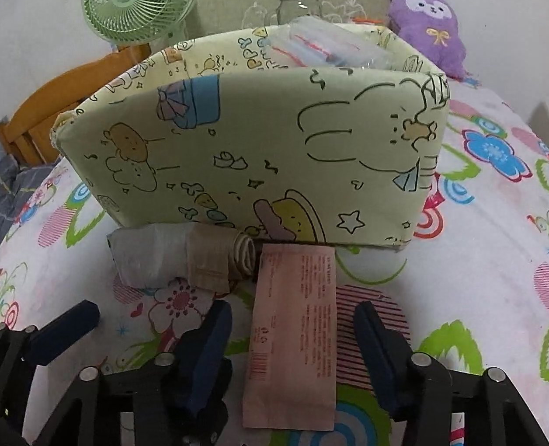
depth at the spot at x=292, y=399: 9.6 centimeters
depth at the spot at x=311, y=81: 7.8 centimeters
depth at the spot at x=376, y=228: 12.7 centimeters
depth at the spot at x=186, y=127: 9.9 centimeters
